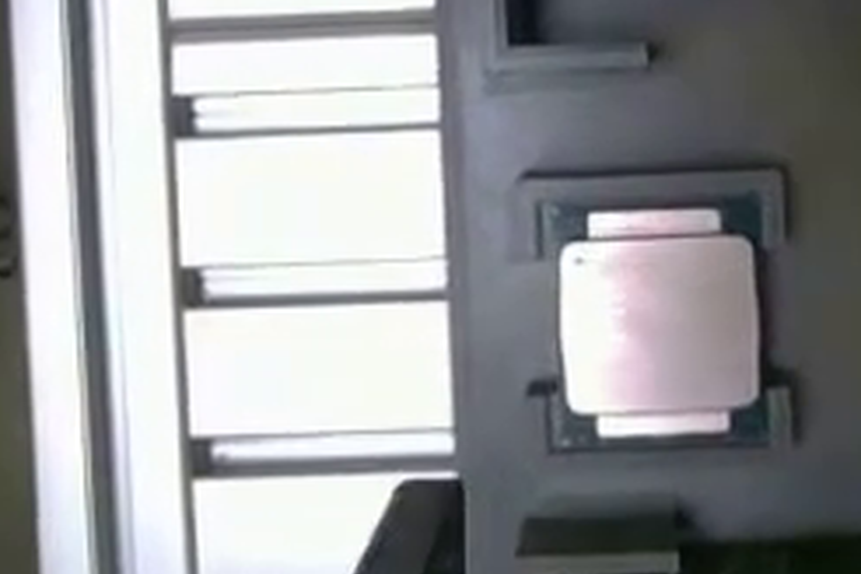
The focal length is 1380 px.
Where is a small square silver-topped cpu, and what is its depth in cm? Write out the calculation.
Position in the image: (652, 313)
Edge pixels: (560, 329), (756, 324)
Apparent span = sqrt((756 - 560)^2 + (329 - 324)^2) = 196 px
Actual span: about 4.1 cm
Depth = focal length * actual span / apparent span = 1380 * 4.1 / 196 = 28.9 cm
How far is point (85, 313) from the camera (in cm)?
31.2
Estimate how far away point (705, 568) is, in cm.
29.2
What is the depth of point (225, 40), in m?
0.31
